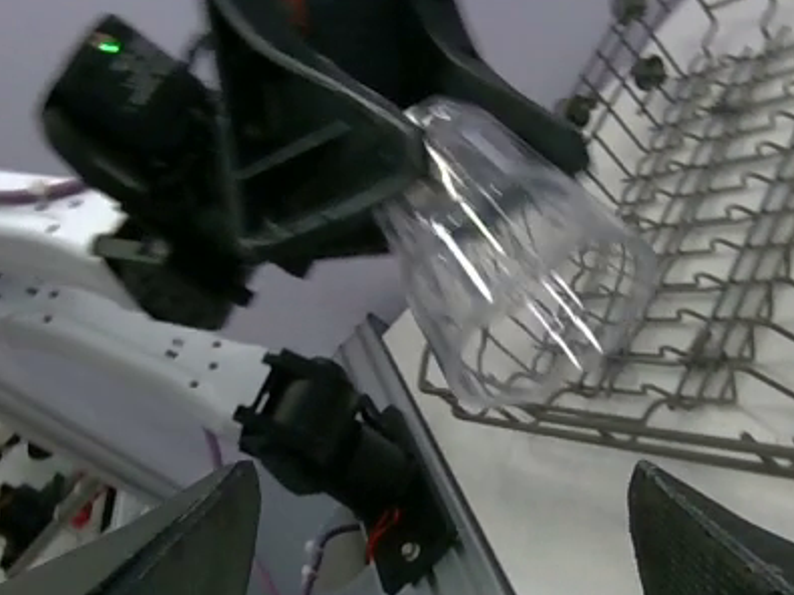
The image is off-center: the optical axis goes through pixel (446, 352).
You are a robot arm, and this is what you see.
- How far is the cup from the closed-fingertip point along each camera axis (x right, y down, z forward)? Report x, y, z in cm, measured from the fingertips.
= [2.0, -3.8, 4.3]
